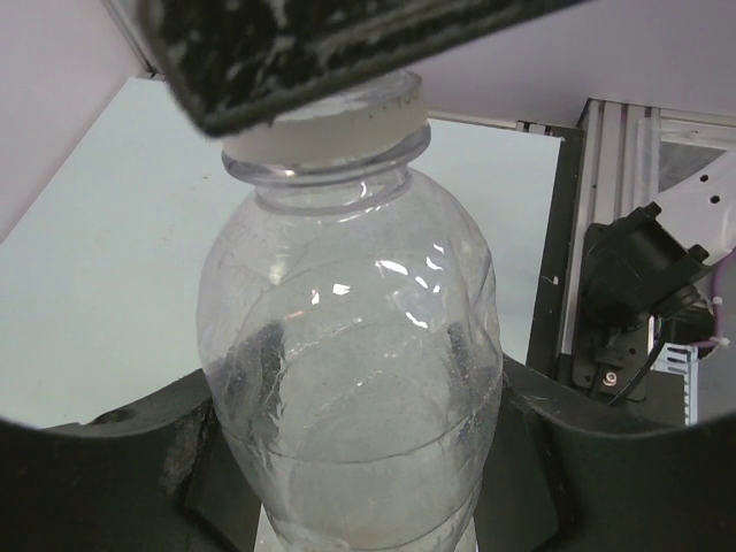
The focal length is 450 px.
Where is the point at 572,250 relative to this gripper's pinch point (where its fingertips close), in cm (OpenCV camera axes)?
(23.6, -5.2, 37.5)

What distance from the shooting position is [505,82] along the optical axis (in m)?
0.638

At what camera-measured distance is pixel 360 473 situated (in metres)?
0.063

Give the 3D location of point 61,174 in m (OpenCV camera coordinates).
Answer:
(-0.459, -0.155, 0.658)

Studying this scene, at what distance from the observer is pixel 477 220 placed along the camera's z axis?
1.819 feet

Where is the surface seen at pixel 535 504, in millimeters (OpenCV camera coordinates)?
(26, 36, 72)

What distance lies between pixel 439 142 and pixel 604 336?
12.91 inches

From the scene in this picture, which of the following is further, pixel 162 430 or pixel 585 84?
pixel 585 84

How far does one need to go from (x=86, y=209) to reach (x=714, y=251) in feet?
2.359

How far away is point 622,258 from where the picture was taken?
1.222 ft

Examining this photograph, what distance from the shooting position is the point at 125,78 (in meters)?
0.753

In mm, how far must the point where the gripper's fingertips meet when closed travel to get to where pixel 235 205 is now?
498

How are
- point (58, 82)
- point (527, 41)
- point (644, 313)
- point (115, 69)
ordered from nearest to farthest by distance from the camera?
point (644, 313), point (527, 41), point (58, 82), point (115, 69)

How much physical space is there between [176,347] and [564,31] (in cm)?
60.5

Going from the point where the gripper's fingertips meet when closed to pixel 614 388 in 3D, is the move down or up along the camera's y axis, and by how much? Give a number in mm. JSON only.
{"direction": "down", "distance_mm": 89}

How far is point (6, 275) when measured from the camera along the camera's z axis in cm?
58.0

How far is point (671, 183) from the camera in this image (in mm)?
549

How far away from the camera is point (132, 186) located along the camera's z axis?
63.2 cm

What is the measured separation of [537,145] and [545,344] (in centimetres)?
28.0

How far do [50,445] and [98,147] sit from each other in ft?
2.535

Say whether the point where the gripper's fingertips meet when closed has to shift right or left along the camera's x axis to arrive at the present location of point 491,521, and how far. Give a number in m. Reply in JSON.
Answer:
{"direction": "right", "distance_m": 0.028}

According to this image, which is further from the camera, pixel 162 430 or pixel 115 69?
pixel 115 69

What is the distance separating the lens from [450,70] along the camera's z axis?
0.649 meters

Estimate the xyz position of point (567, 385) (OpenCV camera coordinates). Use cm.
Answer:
(19.6, 10.7, 44.8)

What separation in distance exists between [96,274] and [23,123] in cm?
24.6

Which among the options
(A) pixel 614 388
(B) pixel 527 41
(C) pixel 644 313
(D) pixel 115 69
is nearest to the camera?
(C) pixel 644 313

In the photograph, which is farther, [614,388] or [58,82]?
[58,82]
